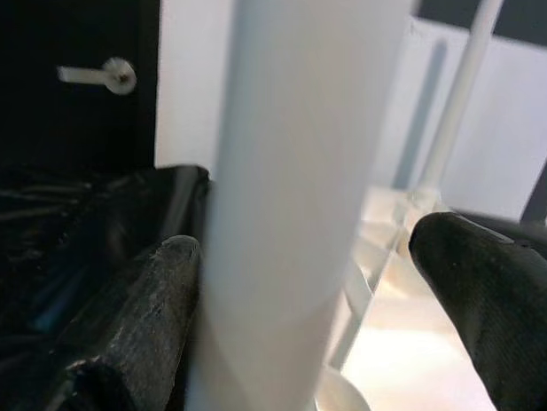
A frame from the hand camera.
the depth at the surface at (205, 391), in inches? 3.4 inches
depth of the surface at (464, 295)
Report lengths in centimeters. 7.8 centimeters
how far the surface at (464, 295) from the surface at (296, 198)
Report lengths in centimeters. 4.3 centimeters
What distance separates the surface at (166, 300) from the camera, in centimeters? 7.2 centimeters
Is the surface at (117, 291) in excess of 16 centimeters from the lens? No
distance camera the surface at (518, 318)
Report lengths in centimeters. 6.2 centimeters
